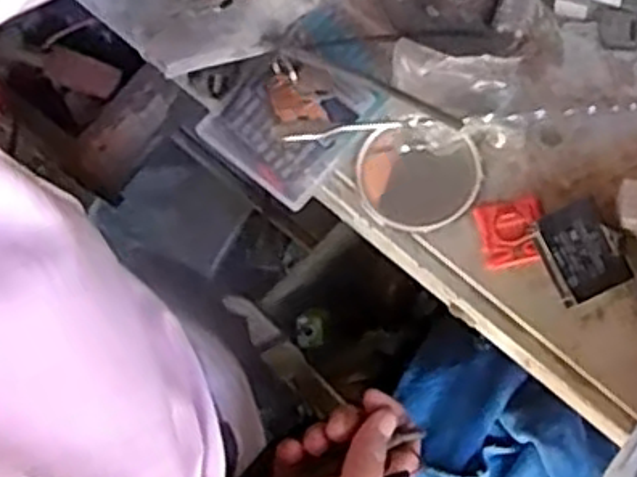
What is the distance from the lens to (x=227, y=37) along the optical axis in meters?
0.465

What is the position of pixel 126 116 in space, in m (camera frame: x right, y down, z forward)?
(-0.171, -0.114, 0.876)

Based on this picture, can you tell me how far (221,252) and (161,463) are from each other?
99.0cm

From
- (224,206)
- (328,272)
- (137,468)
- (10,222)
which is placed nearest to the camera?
(10,222)

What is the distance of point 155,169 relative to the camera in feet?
4.384

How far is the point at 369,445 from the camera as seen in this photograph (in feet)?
1.602

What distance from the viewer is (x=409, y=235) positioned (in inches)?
18.28

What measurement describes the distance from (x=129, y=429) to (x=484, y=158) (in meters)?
0.226

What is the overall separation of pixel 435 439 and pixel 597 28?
0.309 meters

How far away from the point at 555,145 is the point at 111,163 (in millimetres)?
541

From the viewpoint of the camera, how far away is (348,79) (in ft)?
1.562

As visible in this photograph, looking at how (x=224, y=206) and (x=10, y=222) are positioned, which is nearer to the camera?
(x=10, y=222)

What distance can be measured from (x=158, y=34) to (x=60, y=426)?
232 millimetres

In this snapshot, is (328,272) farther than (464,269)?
Yes

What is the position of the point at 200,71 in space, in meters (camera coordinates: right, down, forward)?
(-0.057, -0.085, 0.472)

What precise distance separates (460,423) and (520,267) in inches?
8.39

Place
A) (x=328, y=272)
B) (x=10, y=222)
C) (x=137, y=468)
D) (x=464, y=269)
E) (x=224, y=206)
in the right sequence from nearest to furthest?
(x=10, y=222) < (x=137, y=468) < (x=464, y=269) < (x=328, y=272) < (x=224, y=206)

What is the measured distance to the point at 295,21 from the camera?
0.486m

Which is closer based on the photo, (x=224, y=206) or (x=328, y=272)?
(x=328, y=272)

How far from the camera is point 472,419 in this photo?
0.631 m

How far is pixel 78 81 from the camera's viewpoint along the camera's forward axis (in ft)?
2.824

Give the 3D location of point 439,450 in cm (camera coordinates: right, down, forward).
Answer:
(8.7, 14.8, 62.5)

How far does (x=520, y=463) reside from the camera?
63.2 cm
